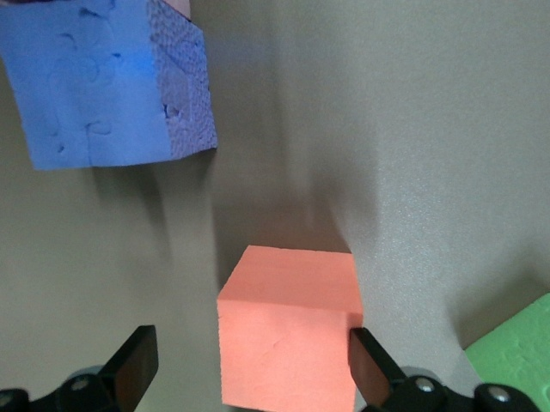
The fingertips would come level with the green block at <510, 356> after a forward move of 0.5 cm.
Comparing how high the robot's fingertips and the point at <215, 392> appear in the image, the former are higher.
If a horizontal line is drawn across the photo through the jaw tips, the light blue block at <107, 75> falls above it.
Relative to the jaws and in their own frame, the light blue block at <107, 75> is 5.1 cm to the left, 11.2 cm up and 3.1 cm back.
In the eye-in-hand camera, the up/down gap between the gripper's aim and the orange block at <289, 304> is 2.2 cm up.
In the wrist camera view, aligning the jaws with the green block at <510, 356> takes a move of 13.3 cm to the right and 1.9 cm down.
